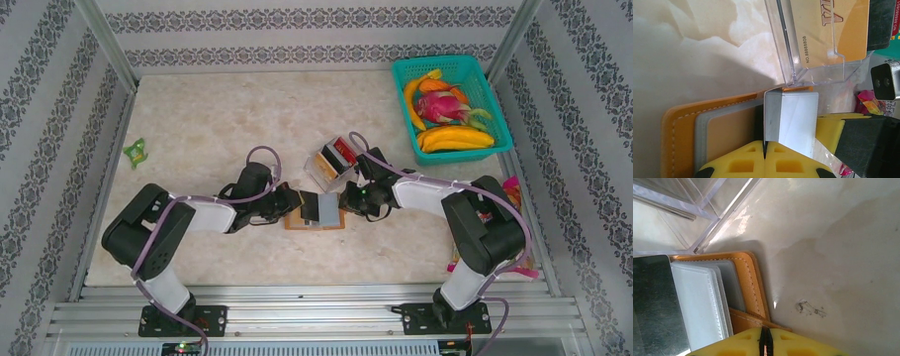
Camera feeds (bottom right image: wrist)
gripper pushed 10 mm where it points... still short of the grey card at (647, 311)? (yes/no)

Yes.

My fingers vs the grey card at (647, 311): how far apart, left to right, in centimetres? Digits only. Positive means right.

-8.0

